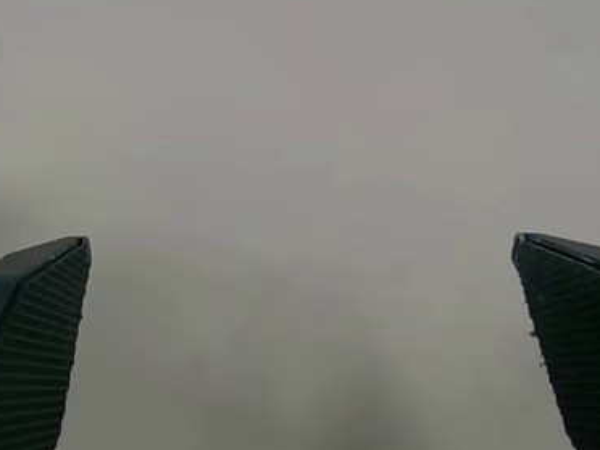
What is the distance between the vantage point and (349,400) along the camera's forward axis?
0.163 m

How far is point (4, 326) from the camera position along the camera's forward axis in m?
0.067

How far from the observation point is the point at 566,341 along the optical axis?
9.3 cm

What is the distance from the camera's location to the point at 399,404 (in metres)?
0.161

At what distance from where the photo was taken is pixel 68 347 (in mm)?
91

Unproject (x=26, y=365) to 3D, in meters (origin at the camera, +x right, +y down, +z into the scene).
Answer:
(-0.033, 0.017, 0.074)

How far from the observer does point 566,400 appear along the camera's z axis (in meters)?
0.093

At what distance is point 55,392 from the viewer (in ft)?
0.278

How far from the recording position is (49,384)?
82 millimetres

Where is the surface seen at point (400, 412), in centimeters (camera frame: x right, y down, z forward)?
(2.4, 4.5, 15.9)

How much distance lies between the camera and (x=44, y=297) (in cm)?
8.0
